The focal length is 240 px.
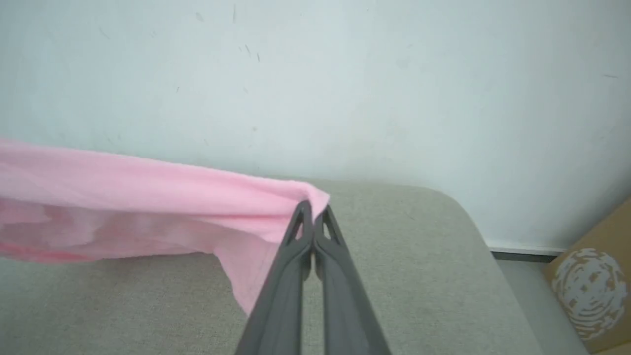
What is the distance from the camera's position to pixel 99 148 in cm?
63.0

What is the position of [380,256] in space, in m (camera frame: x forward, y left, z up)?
(0.350, -0.097, -0.114)

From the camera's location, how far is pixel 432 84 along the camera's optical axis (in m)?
0.453

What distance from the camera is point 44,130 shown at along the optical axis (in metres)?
0.607

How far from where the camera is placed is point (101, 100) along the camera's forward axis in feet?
1.760

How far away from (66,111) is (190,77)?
36.4cm

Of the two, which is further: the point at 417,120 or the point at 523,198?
the point at 523,198

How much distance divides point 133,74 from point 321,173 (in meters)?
0.459

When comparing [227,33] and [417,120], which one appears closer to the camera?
[227,33]

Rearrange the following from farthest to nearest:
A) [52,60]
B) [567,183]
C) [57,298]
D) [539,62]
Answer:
[567,183] > [52,60] > [539,62] > [57,298]

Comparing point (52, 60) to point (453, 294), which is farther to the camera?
point (52, 60)

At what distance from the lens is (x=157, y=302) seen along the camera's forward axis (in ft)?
0.905

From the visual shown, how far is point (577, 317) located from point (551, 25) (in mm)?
707

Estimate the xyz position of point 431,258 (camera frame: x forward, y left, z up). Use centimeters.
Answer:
(35.5, -17.4, -12.0)

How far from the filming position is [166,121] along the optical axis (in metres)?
0.558

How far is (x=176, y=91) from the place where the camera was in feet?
1.667

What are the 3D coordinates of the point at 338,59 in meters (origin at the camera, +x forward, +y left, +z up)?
(0.439, -0.045, 0.213)

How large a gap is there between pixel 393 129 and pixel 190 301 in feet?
1.536

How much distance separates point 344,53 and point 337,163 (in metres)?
0.248

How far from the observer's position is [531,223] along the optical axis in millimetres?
668

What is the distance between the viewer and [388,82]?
0.458 m

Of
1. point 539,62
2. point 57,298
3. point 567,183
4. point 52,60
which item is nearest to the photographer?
point 57,298

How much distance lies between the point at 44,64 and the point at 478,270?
0.917 meters
